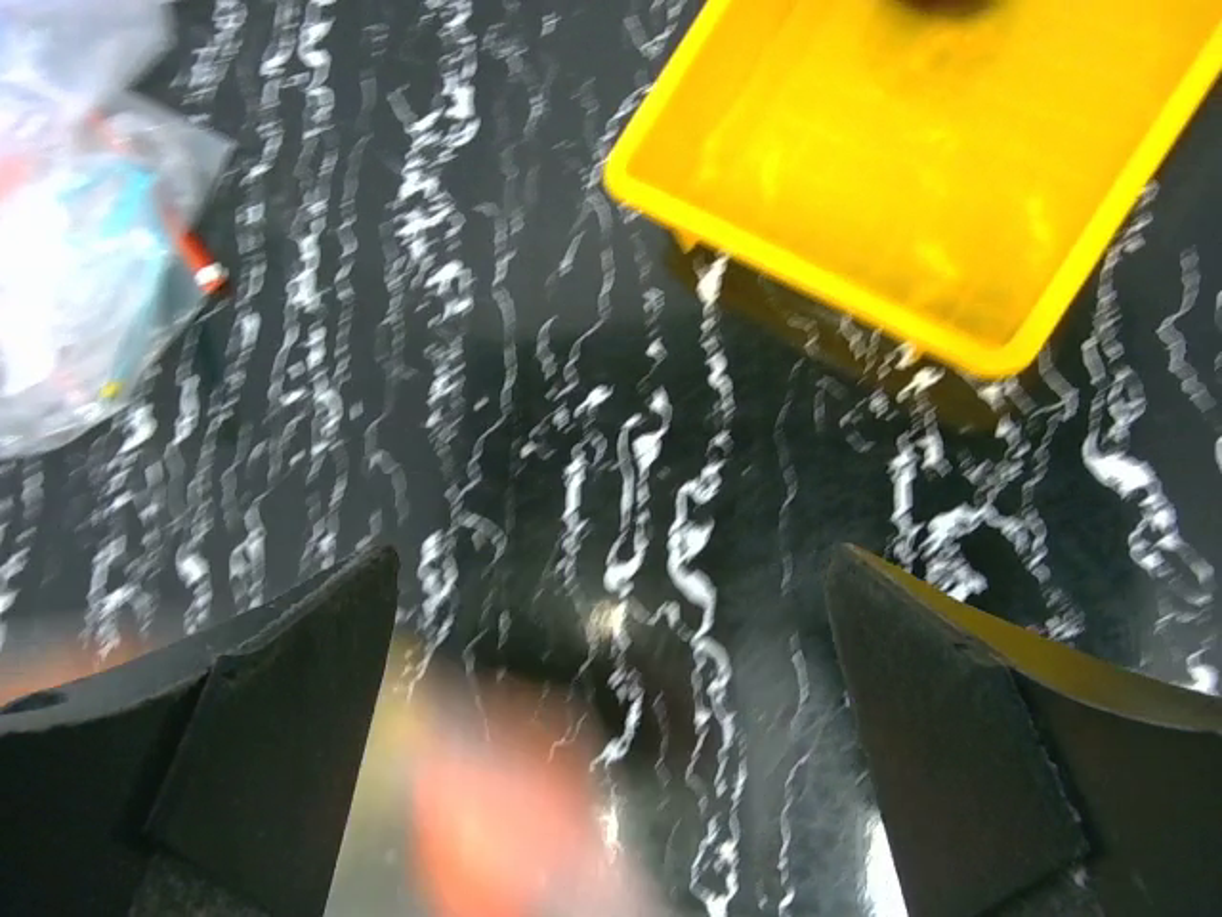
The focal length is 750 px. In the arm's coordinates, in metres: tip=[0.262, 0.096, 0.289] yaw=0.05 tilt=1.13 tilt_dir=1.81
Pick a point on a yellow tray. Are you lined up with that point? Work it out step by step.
Yellow tray: at (930, 170)
Where the gripper would land if lowered straight down: (804, 612)
Gap right in the picture: about 0.085 m
Gap up in the picture: about 0.242 m
Picture right, in the arm's axes = (cos(yaw), sin(yaw)) = (cos(0.05), sin(0.05)) = (0.999, 0.050)
Picture up, in the arm's axes = (-sin(yaw), cos(yaw)) = (-0.050, 0.999)
Move = gap right * picture right + gap up * picture up = 0.085 * (0.999, 0.050) + 0.242 * (-0.050, 0.999) = (0.073, 0.246) m
Target = tip + move = (0.262, 0.096) + (0.073, 0.246) = (0.335, 0.342) m
Distance to move = sqrt(0.073^2 + 0.246^2) = 0.257 m
Lined up (within 0.02 m)? 0.257 >= 0.02, so no
